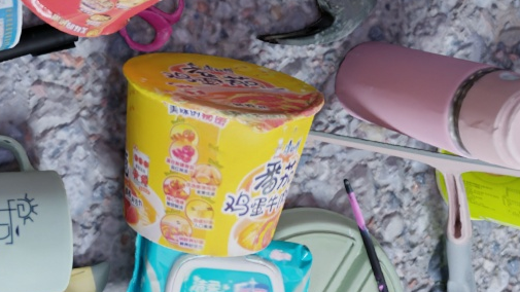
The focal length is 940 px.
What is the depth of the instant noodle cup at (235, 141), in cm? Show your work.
Edges: (222, 57), (222, 257)
Physical size ≈ 13.9 cm
Size in the image = 257 - 57 = 200 px
Distance = focal length × physical size / size in the image = 940 × 13.9 / 200 = 65.3 cm
